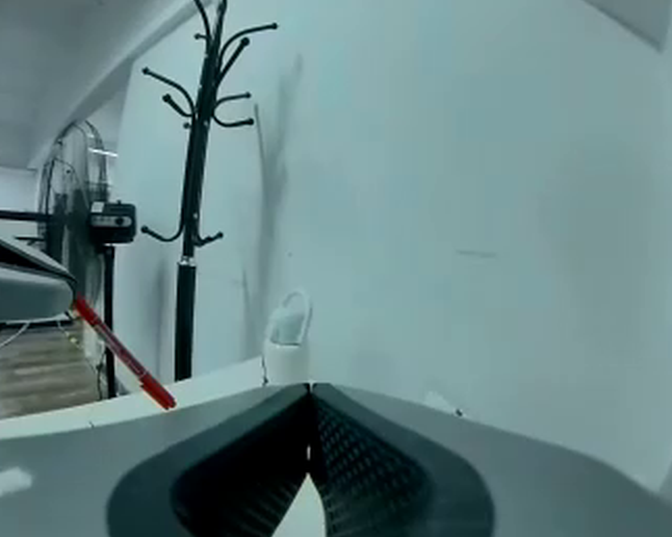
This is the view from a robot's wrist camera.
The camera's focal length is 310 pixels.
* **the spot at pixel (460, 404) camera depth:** 58.5 centimetres
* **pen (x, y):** (132, 363)
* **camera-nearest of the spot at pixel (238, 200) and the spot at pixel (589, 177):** the spot at pixel (589, 177)
